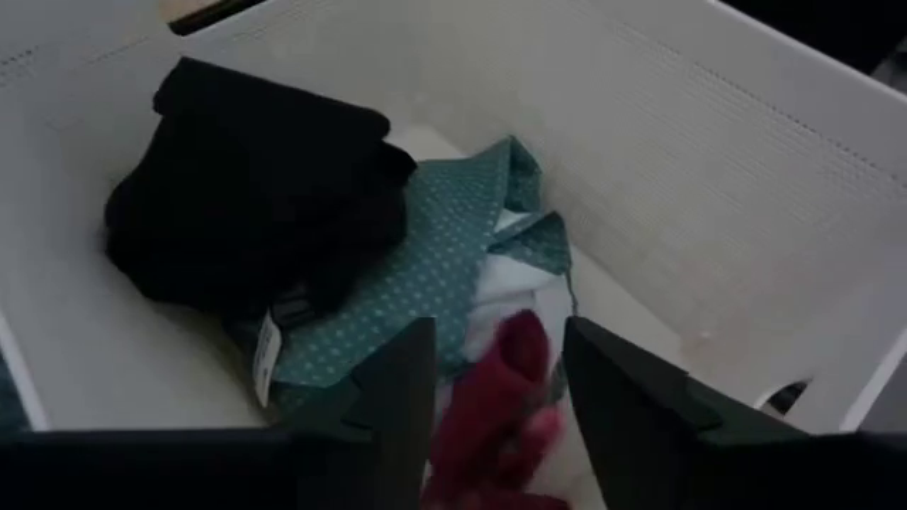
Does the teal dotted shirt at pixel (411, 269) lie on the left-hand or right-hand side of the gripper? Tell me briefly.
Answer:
left
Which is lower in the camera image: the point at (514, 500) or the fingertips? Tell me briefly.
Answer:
In the camera image, the point at (514, 500) appears lower than the fingertips.
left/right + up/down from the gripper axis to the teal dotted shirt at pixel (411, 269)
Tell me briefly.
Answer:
You'd move 0.038m left and 0.040m down.
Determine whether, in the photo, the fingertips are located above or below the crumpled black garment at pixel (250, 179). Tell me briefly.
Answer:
The fingertips appear below the crumpled black garment at pixel (250, 179) in the photo.
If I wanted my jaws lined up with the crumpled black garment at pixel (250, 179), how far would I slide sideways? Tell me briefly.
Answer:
0.111m left, more or less.
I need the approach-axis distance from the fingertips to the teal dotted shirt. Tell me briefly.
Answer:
It's 0.142m.
